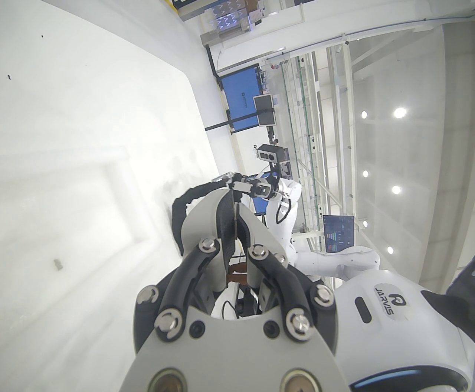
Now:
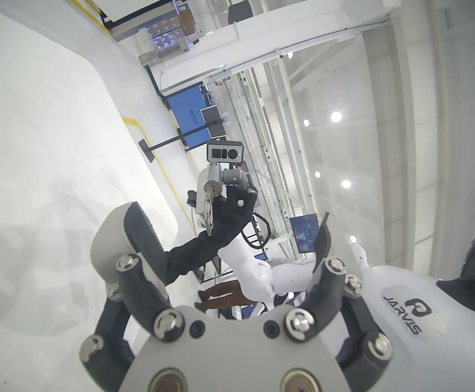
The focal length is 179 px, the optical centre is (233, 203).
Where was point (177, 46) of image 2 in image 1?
[239, 26]
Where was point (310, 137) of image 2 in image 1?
[365, 131]
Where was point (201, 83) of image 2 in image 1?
[257, 65]
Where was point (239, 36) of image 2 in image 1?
[304, 18]
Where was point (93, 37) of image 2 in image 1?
[163, 19]
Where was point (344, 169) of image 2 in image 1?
[397, 173]
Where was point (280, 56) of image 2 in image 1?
[346, 42]
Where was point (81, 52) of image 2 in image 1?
[153, 35]
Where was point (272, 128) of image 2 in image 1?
[324, 116]
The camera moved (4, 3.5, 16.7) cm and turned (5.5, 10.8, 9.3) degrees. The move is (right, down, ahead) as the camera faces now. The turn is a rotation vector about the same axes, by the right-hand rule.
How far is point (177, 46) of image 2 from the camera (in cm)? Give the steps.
Same point in image 1: (239, 26)
Lens distortion: too large to triangulate
Depth by eye ≈ 355.0 cm
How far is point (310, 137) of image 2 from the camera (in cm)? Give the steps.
Same point in image 1: (365, 131)
Lens distortion: too large to triangulate
Depth by eye ≈ 480.8 cm
